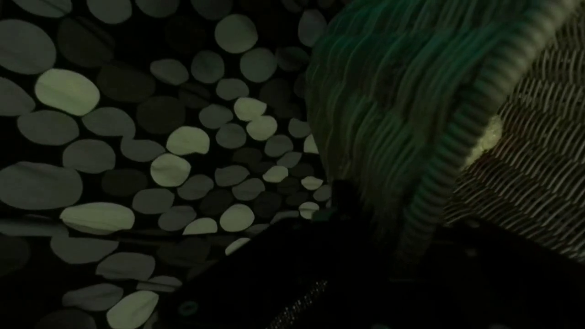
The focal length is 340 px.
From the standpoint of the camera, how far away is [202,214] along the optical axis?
535mm

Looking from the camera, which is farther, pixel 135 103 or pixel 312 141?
pixel 312 141

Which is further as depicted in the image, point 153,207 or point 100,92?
point 153,207

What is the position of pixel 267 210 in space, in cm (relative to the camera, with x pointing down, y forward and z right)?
(7.9, 58.2, -4.8)

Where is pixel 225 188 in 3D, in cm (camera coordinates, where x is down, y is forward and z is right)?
(3.5, 51.8, -10.8)

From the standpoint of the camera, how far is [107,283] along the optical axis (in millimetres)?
549

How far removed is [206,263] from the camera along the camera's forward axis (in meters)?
0.60

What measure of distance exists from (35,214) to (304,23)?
42.1cm

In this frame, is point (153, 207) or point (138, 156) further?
point (153, 207)

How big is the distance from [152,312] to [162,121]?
15.94 inches

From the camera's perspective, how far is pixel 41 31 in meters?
0.33

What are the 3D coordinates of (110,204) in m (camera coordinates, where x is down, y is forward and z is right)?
(0.054, 0.464, -0.256)

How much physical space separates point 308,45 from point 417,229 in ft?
1.19

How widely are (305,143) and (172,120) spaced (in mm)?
199

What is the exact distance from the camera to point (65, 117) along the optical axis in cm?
37.7

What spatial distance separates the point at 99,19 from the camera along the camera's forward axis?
13.26 inches

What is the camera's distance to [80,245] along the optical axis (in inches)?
19.22

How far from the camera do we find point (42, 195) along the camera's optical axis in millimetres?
423

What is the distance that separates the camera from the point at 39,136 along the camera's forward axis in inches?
15.00

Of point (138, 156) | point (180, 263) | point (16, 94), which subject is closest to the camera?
point (16, 94)

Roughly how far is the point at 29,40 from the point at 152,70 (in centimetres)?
11.2

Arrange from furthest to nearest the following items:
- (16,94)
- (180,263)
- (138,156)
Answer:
(180,263)
(138,156)
(16,94)

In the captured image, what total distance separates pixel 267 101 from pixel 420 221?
37.6cm
